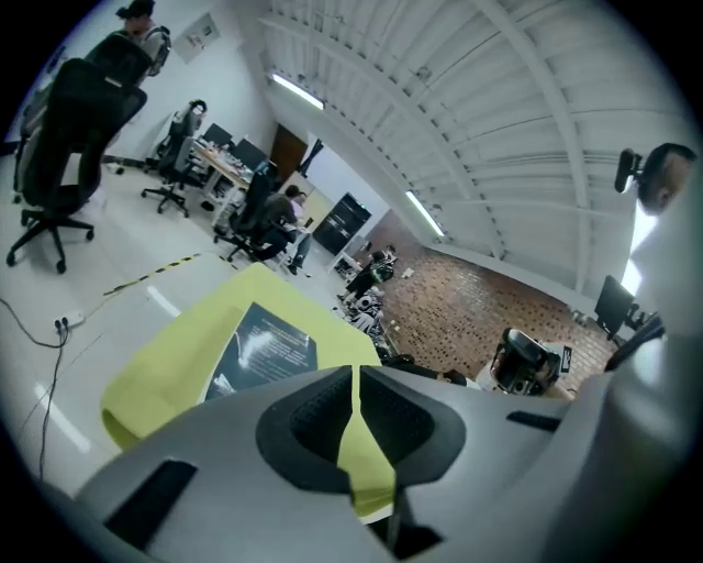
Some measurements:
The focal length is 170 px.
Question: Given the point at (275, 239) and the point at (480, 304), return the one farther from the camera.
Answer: The point at (480, 304).

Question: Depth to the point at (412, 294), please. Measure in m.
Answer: 3.8 m.

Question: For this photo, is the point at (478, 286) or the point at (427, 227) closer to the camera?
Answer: The point at (478, 286).

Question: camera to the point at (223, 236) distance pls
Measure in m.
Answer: 1.7 m.

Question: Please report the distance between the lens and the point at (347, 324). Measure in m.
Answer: 0.7 m.

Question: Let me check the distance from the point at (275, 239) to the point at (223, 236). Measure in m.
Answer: 0.7 m.

